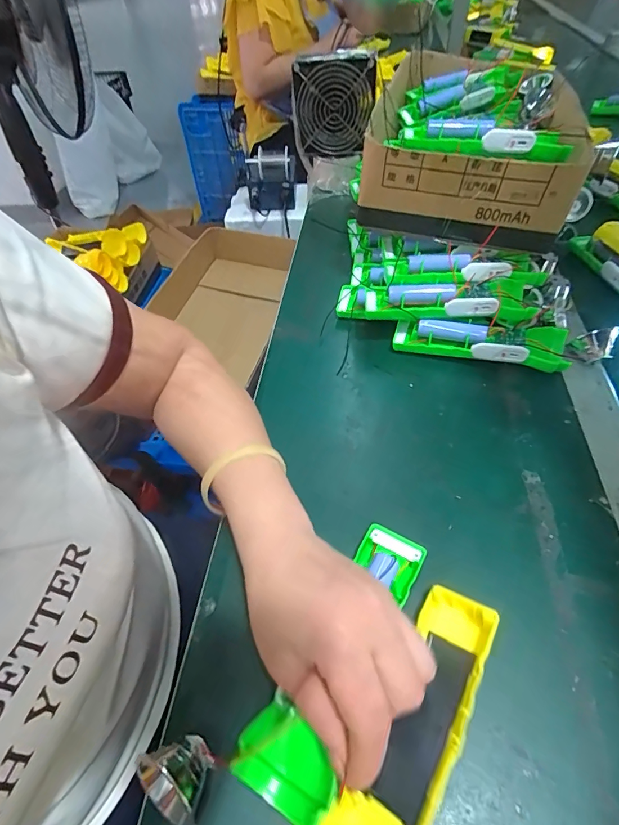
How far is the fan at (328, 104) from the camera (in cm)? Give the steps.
Opposite edges: (337, 49), (337, 158)
Physical size ≈ 16.4 cm
Size in the image = 158 − 49 = 109 px
Focal length ≈ 410 px
Depth = focal length × physical size / size in the image = 410 × 16.4 / 109 = 61.7 cm
